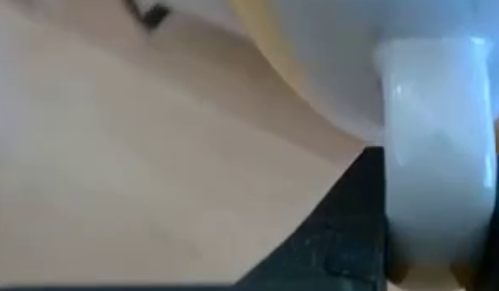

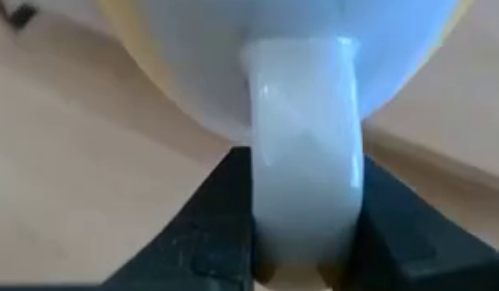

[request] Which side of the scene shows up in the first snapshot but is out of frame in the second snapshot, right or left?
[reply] left
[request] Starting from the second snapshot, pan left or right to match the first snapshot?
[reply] left
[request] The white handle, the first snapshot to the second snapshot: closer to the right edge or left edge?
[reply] left edge
